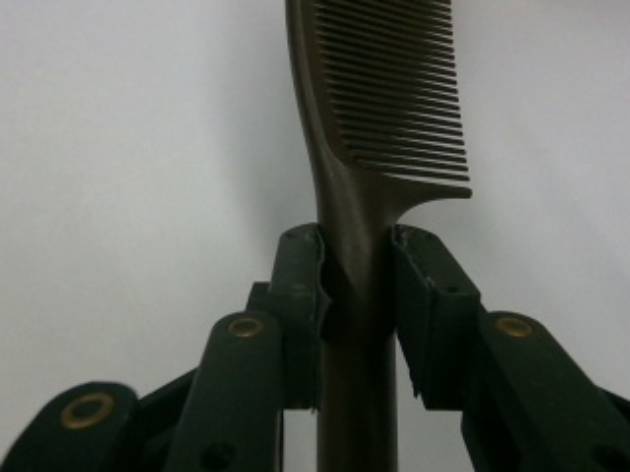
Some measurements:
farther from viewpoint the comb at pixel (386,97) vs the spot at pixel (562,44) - The spot at pixel (562,44).
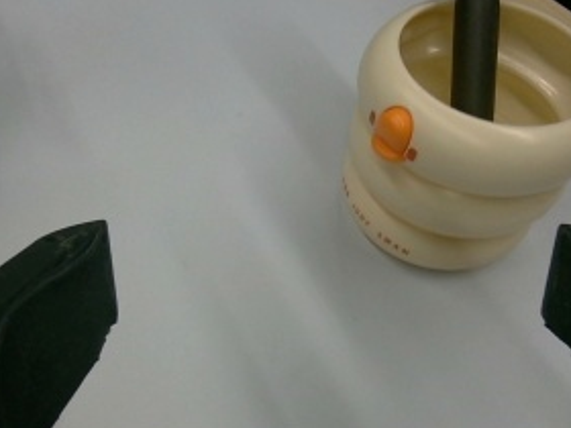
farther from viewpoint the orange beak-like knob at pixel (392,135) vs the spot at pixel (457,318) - The spot at pixel (457,318).
